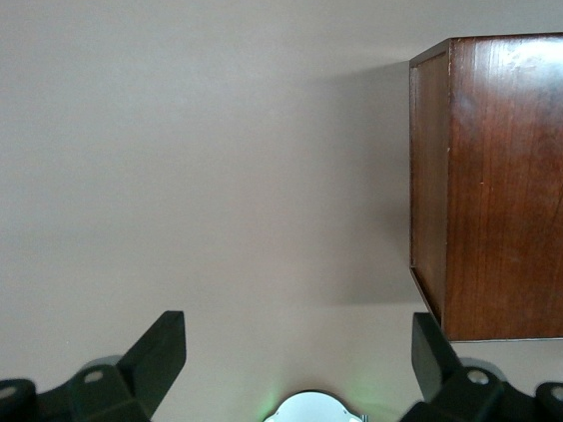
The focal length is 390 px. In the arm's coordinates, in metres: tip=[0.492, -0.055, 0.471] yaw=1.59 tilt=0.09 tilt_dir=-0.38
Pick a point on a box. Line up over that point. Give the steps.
Box: at (538, 183)
Where the gripper would land: (326, 175)
Error right in the image ≈ 0.234 m
Error up in the image ≈ 0.019 m (measured parallel to the ground, though from here the point appears below the landing spot)
Image right, in the arm's axes = (cos(yaw), sin(yaw)) = (cos(1.59), sin(1.59)) = (-0.019, 1.000)
Image up, in the arm's axes = (-sin(yaw), cos(yaw)) = (-1.000, -0.019)
Move = error right × image right + error up × image up = 0.234 × (-0.019, 1.000) + 0.019 × (-1.000, -0.019) = (-0.023, 0.234) m
New position = tip + move = (0.492, -0.055) + (-0.023, 0.234) = (0.469, 0.179) m
Length of the move = √((-0.023)² + 0.234²) = 0.235 m
Lined up to begin with (within 0.02 m)? 0.235 ≥ 0.02, so no
